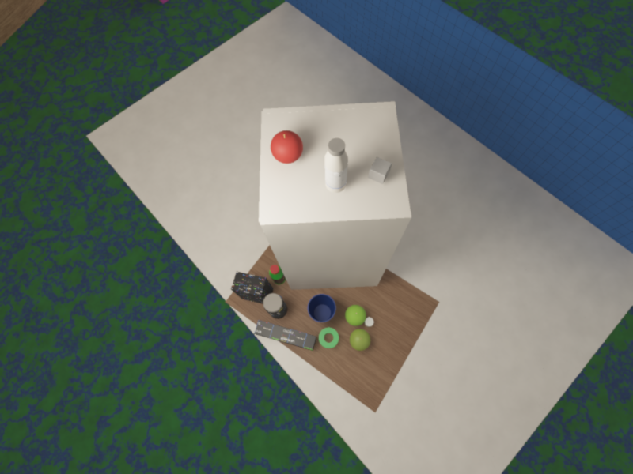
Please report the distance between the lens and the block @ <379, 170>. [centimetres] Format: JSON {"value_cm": 72.2}
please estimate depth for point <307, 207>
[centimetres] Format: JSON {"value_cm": 73.7}
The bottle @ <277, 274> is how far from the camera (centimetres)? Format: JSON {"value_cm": 119.0}
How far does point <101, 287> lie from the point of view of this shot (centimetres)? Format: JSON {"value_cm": 195.2}
